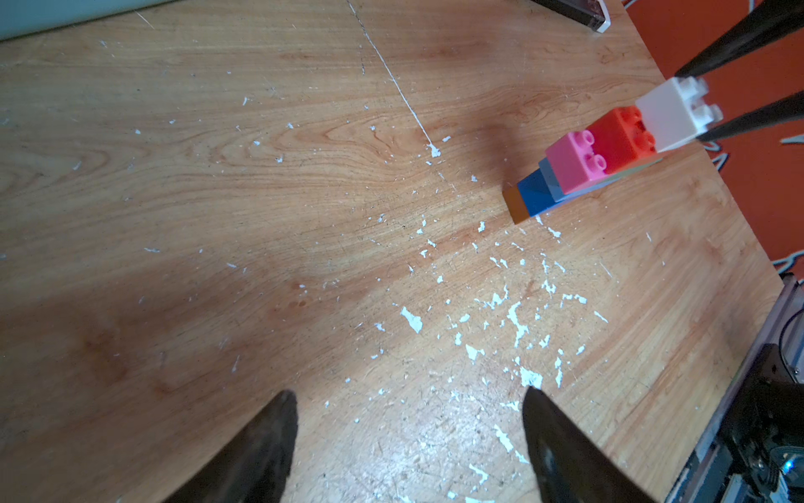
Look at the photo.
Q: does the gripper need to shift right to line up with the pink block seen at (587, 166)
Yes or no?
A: Yes
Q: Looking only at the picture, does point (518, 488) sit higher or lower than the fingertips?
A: Lower
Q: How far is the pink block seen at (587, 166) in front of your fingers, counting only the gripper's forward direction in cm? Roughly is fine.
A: 12 cm
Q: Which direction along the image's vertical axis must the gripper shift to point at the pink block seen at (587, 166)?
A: Up
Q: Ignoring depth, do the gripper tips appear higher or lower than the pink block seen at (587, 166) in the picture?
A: Lower
